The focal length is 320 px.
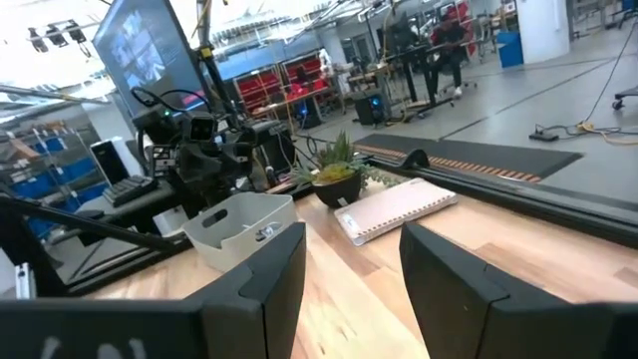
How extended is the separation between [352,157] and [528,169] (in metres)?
2.43

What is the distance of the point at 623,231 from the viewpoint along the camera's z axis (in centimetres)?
32.3

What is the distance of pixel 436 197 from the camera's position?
0.52 metres

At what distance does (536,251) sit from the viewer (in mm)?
354

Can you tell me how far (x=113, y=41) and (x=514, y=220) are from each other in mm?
1637

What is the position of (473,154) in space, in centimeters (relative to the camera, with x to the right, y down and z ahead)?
(150.2, -26.1, 322.4)

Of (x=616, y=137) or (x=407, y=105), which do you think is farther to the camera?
(x=407, y=105)

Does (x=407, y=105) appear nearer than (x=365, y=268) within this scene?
No

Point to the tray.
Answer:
(244, 224)

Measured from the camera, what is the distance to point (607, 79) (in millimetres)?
3789

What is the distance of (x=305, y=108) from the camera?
545.8cm

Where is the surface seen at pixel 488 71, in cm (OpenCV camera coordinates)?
(300.1, -196.8, 580.3)

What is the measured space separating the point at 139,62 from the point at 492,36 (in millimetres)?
5921

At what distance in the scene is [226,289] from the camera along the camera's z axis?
6.2 cm

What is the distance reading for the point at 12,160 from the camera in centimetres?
417.0

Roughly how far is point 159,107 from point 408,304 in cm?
52.5

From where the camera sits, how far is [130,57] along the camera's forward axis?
132.1 centimetres
